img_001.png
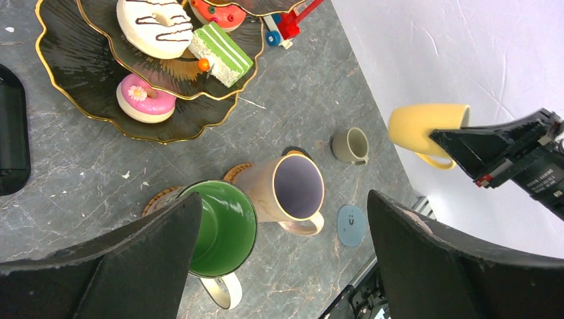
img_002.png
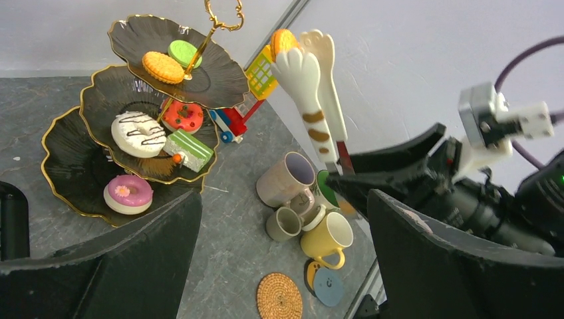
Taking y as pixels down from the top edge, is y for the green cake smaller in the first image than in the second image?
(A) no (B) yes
B
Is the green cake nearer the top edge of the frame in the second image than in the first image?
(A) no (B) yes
A
